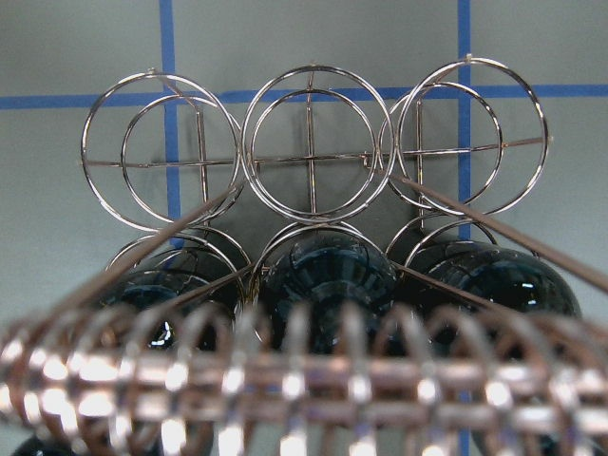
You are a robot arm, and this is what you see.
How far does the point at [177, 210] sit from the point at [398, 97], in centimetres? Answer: 20.0 centimeters.
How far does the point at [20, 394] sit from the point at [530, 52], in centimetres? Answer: 39.2 centimeters.
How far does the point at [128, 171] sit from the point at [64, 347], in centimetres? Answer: 26.6 centimeters.
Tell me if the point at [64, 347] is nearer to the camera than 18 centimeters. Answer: Yes.
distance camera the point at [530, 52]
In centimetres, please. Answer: 35.1 centimeters.
